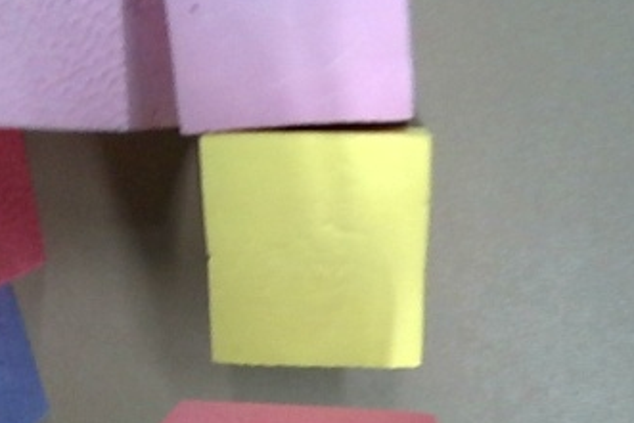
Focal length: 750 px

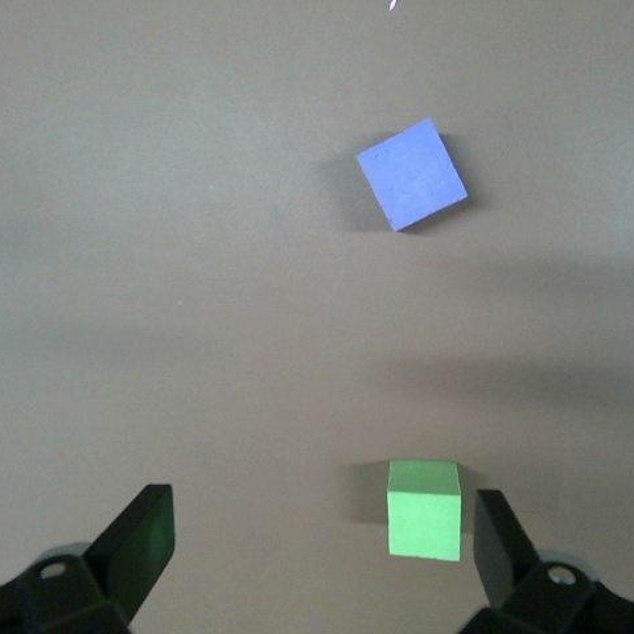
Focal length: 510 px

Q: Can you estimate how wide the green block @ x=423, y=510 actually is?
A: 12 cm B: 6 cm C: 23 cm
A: B
